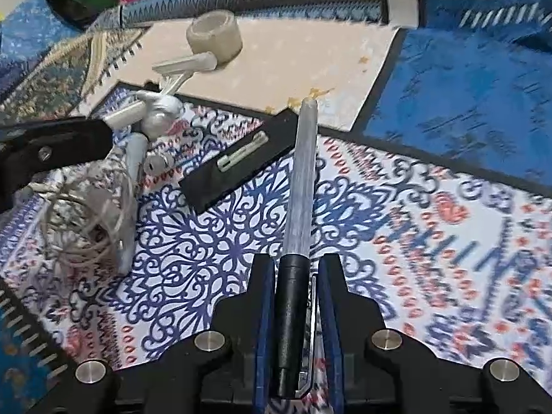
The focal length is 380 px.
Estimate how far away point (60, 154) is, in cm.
11.5
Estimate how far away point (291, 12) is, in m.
0.34
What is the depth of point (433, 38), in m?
0.22
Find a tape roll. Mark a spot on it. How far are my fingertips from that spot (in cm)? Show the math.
Where the fingertips would meet: pixel (292, 278), depth ≈ 12.9 cm
Tape roll: pixel (216, 32), depth ≈ 23.3 cm
Ahead = object depth - fingertip depth = 23.3 - 12.9 = 10.4 cm
Right of the fingertips ≈ -4.8 cm
Down from the fingertips ≈ -12.7 cm
Straight-line distance = sqrt(ahead^2 + right^2 + down^2) = sqrt(10.4^2 + (-4.8)^2 + (-12.7)^2) = 17.1 cm
